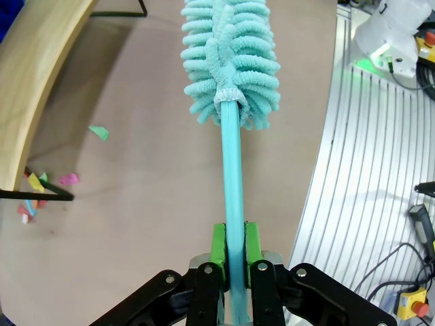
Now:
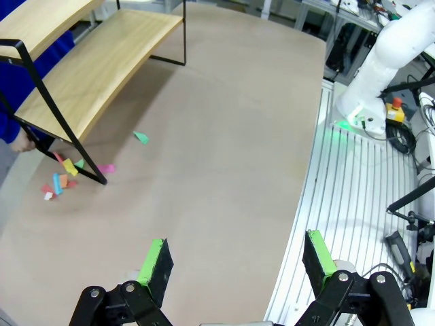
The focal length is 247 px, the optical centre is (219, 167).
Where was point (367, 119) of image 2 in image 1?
[395, 60]
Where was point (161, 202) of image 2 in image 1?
[135, 216]
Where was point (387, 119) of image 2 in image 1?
[419, 58]
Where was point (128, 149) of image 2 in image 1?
[88, 151]
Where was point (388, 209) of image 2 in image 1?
[415, 188]
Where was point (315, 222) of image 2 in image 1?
[330, 197]
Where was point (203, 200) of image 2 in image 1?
[183, 209]
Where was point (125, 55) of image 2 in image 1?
[45, 46]
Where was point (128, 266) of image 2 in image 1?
[115, 288]
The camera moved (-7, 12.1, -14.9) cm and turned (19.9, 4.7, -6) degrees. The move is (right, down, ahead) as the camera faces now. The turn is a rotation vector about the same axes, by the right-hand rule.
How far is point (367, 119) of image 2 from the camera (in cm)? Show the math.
In image 1: (395, 60)
Lens distortion: too large to triangulate
Depth by eye ≈ 76.4 cm
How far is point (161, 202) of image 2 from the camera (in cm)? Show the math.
In image 1: (135, 216)
Lens distortion: too large to triangulate
Depth by eye ≈ 47.9 cm
